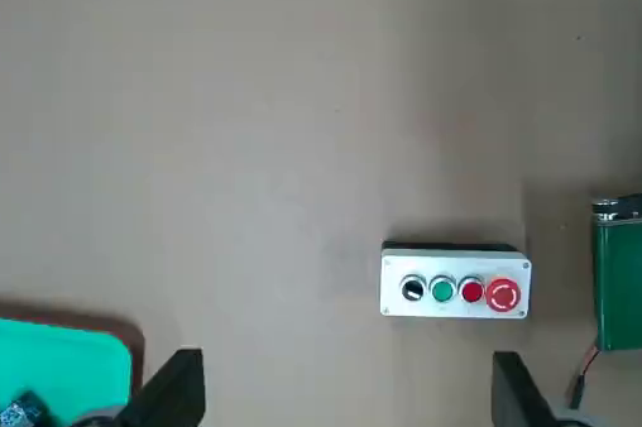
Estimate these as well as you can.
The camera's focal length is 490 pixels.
Moving the green button @ (x=444, y=288) horizontally to reach the green tray @ (x=76, y=369): right or left?
=> left
In the picture, would the green tray @ (x=76, y=369) be moved right or left to get to the red button @ (x=503, y=291)?
=> right
Which vertical direction in the image is the green tray @ (x=76, y=369) from the red button @ (x=503, y=291)? Answer up or down.
=> down
is the red button @ (x=503, y=291) narrow enough for a gripper opening of 0.05 m? (Y/N)
=> Y
On screen, is the green tray @ (x=76, y=369) positioned down or up compared with the green button @ (x=444, y=288)?
=> down
